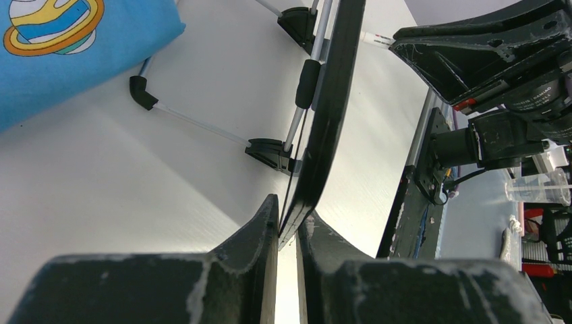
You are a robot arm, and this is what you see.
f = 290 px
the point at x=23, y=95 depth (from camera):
16 centimetres
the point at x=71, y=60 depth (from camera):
17 centimetres
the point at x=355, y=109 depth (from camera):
40 centimetres
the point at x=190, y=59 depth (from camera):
24 centimetres
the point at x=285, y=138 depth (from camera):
30 centimetres
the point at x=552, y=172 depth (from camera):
74 centimetres
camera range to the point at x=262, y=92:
29 centimetres
